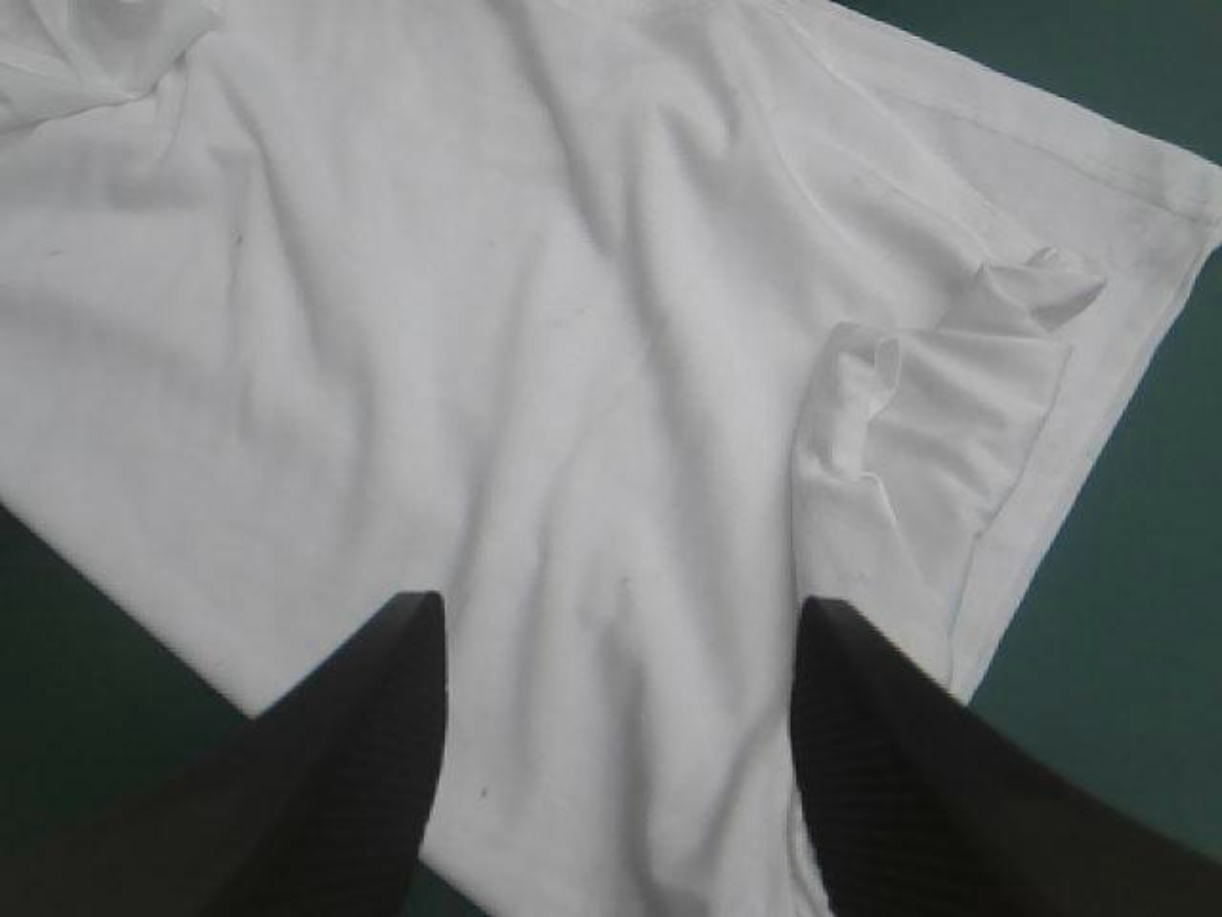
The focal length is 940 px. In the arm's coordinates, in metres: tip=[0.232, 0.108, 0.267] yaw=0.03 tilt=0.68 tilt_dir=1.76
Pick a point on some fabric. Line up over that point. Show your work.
Fabric: pixel (535, 383)
Where the gripper would land: (677, 693)
Gap right in the picture ≈ -0.051 m
Gap up in the picture ≈ 0.106 m
Picture right, in the arm's axes = (cos(yaw), sin(yaw)) = (cos(0.03), sin(0.03)) = (1.000, 0.030)
Picture up, in the arm's axes = (-sin(yaw), cos(yaw)) = (-0.030, 1.000)
Move = gap right × picture right + gap up × picture up = -0.051 × (1.000, 0.030) + 0.106 × (-0.030, 1.000) = (-0.054, 0.104) m
Target = tip + move = (0.232, 0.108) + (-0.054, 0.104) = (0.178, 0.212) m
Length of the move = √((-0.054)² + 0.104²) = 0.117 m
Lined up to begin with (within 0.02 m)? 0.117 ≥ 0.02, so no
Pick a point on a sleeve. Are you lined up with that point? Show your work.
Sleeve: pixel (955, 383)
Where the gripper would land: (677, 693)
Gap right in the picture ≈ 0.093 m
Gap up in the picture ≈ 0.103 m
Picture right, in the arm's axes = (cos(yaw), sin(yaw)) = (cos(0.03), sin(0.03)) = (1.000, 0.030)
Picture up, in the arm's axes = (-sin(yaw), cos(yaw)) = (-0.030, 1.000)
Move = gap right × picture right + gap up × picture up = 0.093 × (1.000, 0.030) + 0.103 × (-0.030, 1.000) = (0.090, 0.106) m
Target = tip + move = (0.232, 0.108) + (0.090, 0.106) = (0.322, 0.214) m
Length of the move = √(0.090² + 0.106²) = 0.139 m
Lined up (within 0.02 m)? 0.139 ≥ 0.02, so no
